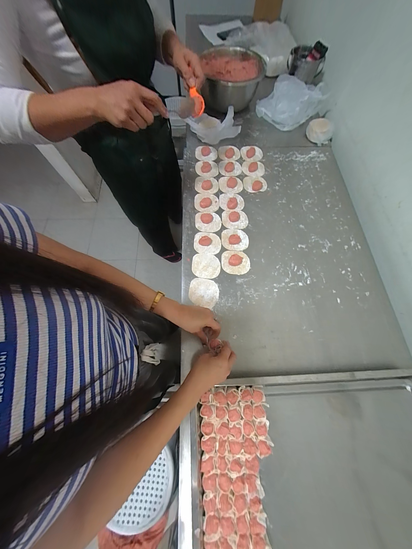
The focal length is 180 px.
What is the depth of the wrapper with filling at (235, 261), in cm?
55.3
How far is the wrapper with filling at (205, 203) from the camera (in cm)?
63.1
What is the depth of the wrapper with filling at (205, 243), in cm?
57.5
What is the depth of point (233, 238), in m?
0.566
